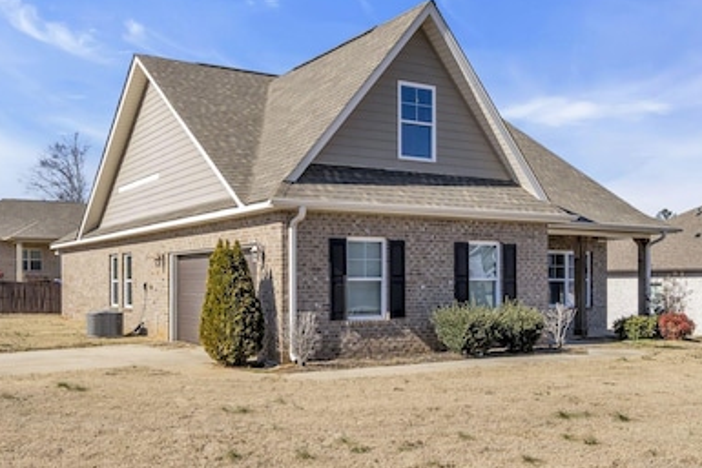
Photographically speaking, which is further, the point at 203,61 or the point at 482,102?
the point at 203,61

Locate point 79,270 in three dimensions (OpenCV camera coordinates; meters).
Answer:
(-9.60, 1.31, 26.37)

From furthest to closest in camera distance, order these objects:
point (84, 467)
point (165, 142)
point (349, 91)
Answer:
point (165, 142) → point (349, 91) → point (84, 467)

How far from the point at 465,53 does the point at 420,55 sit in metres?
0.98

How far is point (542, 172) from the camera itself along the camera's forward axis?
21454mm

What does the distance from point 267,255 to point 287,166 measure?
1.80m

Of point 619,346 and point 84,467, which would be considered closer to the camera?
point 84,467

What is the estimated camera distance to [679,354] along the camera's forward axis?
16380 mm

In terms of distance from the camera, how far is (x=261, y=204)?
1369 centimetres

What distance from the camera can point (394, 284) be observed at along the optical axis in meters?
14.8

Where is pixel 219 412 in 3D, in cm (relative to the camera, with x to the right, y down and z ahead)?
(-162, 220, 901)

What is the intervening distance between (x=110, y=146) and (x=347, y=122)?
936cm

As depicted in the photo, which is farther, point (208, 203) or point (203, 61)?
point (203, 61)

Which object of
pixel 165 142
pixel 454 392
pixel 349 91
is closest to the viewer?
pixel 454 392

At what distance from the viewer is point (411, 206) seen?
14.6m

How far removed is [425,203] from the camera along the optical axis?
1504 centimetres

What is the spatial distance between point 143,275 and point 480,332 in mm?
10125

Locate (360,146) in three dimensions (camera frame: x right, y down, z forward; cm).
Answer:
(19, -180, 1554)

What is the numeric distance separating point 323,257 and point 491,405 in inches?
214

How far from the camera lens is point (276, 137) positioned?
1682 centimetres

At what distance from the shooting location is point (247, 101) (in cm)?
1970

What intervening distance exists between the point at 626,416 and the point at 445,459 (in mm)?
3299

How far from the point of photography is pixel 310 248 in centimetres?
1399
